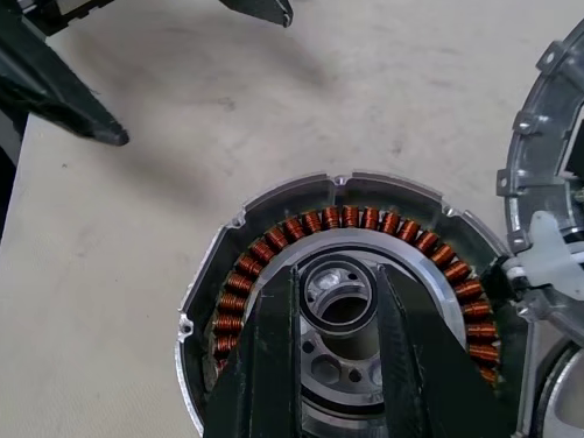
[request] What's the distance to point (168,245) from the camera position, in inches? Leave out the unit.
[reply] 6.1
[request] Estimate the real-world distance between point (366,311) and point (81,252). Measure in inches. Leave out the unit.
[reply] 4.0
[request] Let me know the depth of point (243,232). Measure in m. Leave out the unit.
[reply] 0.130
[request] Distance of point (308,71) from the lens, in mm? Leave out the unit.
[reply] 202
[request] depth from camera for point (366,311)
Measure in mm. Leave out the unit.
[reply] 105
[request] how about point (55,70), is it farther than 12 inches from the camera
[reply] No.
